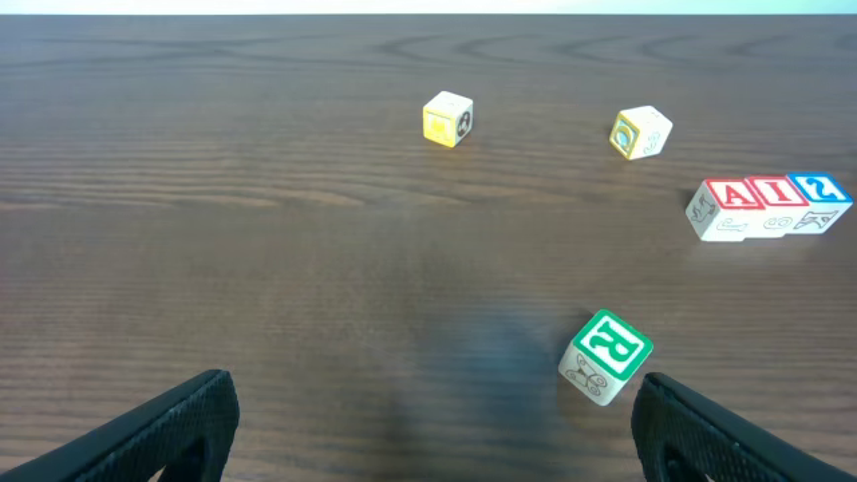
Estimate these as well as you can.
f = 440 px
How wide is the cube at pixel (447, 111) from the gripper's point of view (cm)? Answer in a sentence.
I'd estimate 4.2cm.
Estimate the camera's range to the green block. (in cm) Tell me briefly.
Looks like 20.7cm.
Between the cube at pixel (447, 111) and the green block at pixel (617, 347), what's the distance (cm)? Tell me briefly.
Roughly 21.8cm.
